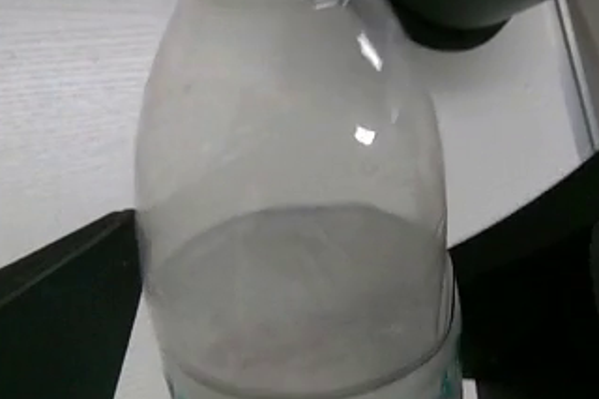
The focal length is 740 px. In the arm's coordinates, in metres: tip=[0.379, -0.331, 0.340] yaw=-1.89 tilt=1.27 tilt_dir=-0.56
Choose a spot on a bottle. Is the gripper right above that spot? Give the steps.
Bottle: at (302, 298)
Where the gripper would land: (366, 229)
Gap right in the picture ~ -0.008 m
Gap up in the picture ~ -0.014 m
Picture right, in the arm's axes = (cos(yaw), sin(yaw)) = (cos(-1.89), sin(-1.89)) = (-0.314, -0.949)
Picture up, in the arm's axes = (-sin(yaw), cos(yaw)) = (0.949, -0.314)
Move = gap right * picture right + gap up * picture up = -0.008 * (-0.314, -0.949) + (-0.014) * (0.949, -0.314) = (-0.011, 0.012) m
Target = tip + move = (0.379, -0.331) + (-0.011, 0.012) = (0.368, -0.319) m
Distance to move = sqrt((-0.011)**2 + 0.012**2) = 0.016 m
Lined up (within 0.02 m)? 0.016 < 0.02, so yes
